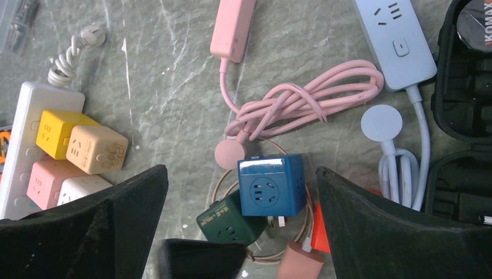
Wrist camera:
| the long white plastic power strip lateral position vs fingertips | 30.6 centimeters to the left |
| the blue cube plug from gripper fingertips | 11.1 centimeters |
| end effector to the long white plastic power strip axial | 20.3 centimeters |
